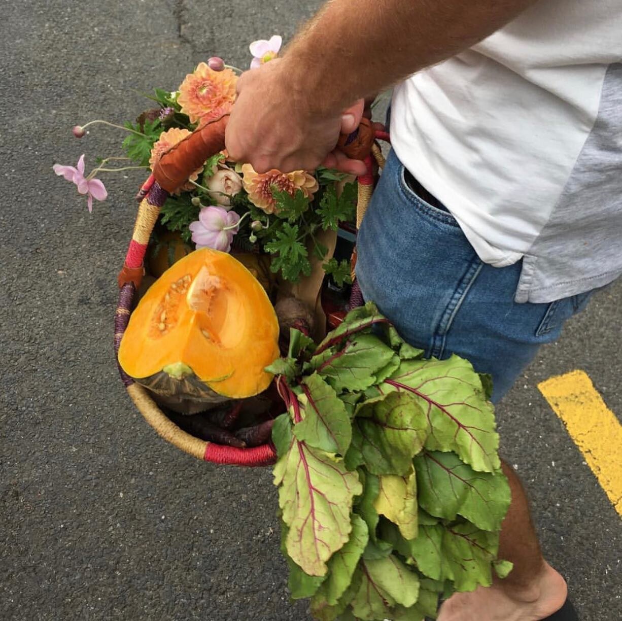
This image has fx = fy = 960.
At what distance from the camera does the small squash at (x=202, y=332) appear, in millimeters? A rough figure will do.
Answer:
1102
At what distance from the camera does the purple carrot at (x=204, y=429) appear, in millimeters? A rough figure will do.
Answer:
1181
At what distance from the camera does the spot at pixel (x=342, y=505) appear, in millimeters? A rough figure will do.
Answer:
1021
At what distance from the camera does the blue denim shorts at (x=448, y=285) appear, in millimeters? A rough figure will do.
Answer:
1037
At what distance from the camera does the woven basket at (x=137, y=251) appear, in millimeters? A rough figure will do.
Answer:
1231
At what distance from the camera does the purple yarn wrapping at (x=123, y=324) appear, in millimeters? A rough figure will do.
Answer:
1197
